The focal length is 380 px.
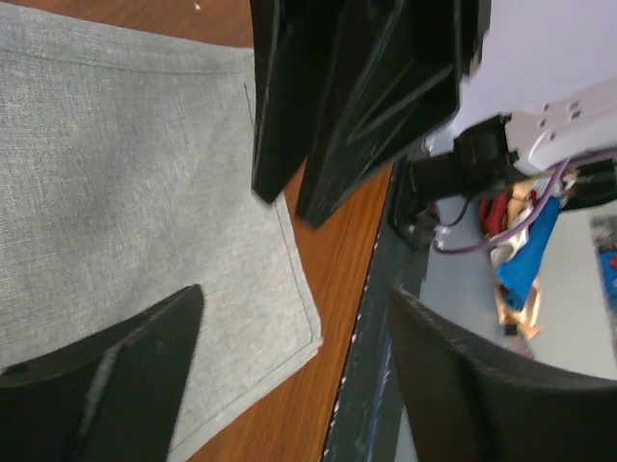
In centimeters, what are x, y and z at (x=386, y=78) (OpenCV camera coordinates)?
(2.5, -5.5, 13.3)

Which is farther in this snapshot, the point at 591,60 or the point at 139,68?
the point at 591,60

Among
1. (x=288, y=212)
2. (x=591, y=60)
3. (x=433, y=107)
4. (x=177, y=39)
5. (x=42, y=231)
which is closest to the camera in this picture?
(x=433, y=107)

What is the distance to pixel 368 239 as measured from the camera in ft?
1.41

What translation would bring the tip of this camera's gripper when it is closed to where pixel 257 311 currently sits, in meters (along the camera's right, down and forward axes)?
(-0.033, 0.032, 0.127)

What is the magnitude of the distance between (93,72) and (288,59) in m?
0.14

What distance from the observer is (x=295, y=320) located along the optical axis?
0.998ft

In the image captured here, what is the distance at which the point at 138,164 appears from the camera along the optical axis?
0.725ft

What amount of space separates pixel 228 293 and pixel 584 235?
2938mm

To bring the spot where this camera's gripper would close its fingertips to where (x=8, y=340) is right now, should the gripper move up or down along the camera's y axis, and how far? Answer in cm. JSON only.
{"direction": "down", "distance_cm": 2.1}

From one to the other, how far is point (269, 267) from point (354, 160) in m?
0.17

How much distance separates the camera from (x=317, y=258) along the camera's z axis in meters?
0.35

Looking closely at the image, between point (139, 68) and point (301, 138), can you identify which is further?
point (139, 68)

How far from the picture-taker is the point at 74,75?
8.00 inches

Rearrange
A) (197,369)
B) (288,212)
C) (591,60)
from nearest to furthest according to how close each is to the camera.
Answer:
(197,369)
(288,212)
(591,60)

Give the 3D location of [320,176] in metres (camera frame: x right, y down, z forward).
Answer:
(0.002, -0.021, 0.136)

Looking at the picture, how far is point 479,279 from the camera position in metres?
0.72

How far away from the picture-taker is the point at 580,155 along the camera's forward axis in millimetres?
389

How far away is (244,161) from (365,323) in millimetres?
209

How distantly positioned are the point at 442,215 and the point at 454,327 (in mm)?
547

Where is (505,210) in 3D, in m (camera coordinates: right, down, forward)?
(0.410, -0.051, 0.803)

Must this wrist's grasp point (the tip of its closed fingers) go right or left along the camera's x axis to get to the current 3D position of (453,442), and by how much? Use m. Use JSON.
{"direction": "right", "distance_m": 0.038}

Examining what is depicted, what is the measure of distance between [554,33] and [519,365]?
71.3 centimetres

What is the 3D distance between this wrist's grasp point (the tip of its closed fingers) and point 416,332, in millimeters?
56

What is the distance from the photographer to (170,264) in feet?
0.74

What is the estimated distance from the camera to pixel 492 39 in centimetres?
62.7

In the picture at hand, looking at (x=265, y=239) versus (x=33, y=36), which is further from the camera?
(x=265, y=239)
